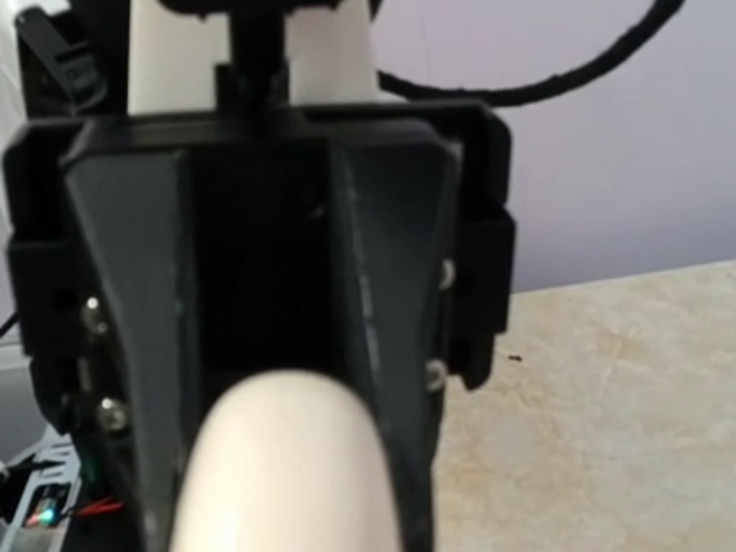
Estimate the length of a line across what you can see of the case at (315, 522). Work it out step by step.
True span ≈ 2.2 cm
Opposite edges: (174, 522), (398, 522)
Span in the image = 398 − 174 = 224 px
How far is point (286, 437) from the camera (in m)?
0.090
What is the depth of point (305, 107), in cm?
17.8
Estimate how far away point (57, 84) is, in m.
0.299
